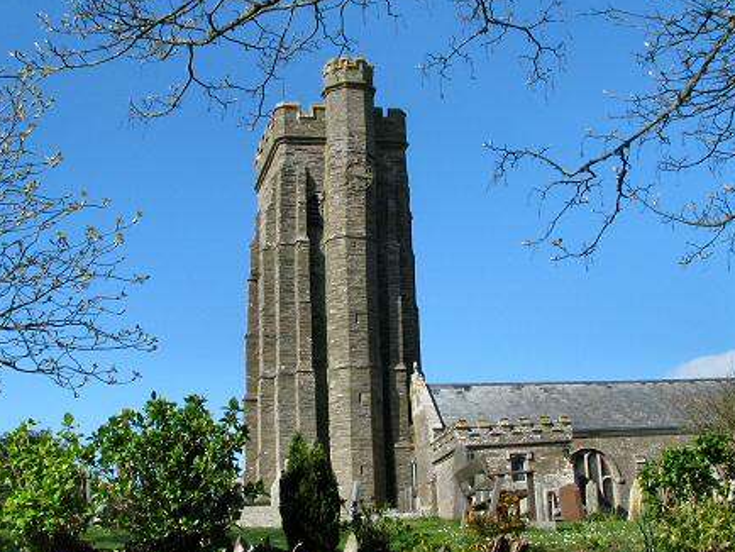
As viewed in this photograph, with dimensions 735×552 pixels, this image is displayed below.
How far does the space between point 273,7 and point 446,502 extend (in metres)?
22.8

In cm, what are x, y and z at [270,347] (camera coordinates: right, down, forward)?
(-417, 308, 4164)

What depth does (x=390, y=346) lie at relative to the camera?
4032 centimetres

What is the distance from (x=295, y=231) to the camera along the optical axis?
41.9 metres

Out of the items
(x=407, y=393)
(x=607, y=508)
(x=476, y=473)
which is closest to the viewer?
(x=476, y=473)

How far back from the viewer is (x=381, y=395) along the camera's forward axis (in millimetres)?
38937

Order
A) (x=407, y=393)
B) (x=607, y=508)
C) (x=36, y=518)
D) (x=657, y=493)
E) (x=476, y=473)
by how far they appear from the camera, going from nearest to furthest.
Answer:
(x=36, y=518), (x=657, y=493), (x=476, y=473), (x=607, y=508), (x=407, y=393)

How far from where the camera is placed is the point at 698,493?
1163 centimetres

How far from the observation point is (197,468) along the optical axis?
11.6 m

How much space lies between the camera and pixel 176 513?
11482 millimetres

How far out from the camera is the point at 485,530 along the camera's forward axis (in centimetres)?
1168

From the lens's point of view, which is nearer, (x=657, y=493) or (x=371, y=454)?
(x=657, y=493)

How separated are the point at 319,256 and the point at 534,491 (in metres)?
23.4

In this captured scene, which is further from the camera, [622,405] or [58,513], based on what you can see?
[622,405]

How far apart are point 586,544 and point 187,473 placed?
532 cm

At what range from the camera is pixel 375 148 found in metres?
42.3

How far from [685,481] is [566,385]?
2242 cm

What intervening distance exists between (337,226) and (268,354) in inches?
246

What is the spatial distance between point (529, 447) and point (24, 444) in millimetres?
16992

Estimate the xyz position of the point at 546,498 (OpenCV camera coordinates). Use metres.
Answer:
(3.77, 4.71, 20.71)

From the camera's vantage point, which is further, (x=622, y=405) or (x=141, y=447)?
(x=622, y=405)

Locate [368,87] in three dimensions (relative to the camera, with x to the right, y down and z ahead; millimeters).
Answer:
(26, -8049, 41820)

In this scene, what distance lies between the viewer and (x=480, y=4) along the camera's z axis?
680 cm
